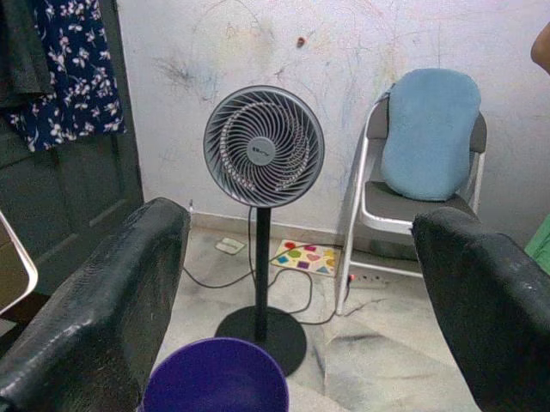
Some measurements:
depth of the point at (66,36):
107cm.
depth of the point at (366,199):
111cm.
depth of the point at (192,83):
137cm.
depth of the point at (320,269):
137cm.
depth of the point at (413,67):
118cm.
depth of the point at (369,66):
121cm.
